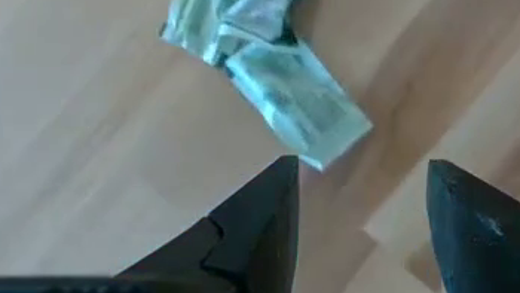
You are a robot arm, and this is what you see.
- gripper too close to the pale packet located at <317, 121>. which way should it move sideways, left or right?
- right
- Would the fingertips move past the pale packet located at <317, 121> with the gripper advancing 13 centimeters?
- yes
